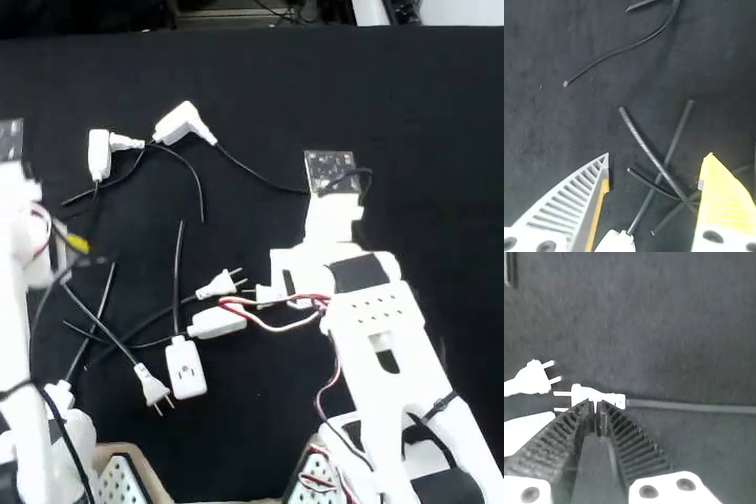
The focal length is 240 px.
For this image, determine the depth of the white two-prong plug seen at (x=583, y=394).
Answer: about 17.6 centimetres
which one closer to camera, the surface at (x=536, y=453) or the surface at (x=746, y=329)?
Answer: the surface at (x=536, y=453)
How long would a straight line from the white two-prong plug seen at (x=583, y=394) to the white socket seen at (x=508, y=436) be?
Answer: about 6.3 centimetres
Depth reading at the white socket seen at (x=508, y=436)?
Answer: about 16.9 centimetres
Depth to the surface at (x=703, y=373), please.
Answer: about 17.4 centimetres
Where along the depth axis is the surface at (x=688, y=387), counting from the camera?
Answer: about 17.5 centimetres
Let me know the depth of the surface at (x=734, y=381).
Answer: about 17.4 centimetres
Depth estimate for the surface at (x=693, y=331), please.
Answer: about 17.1 centimetres
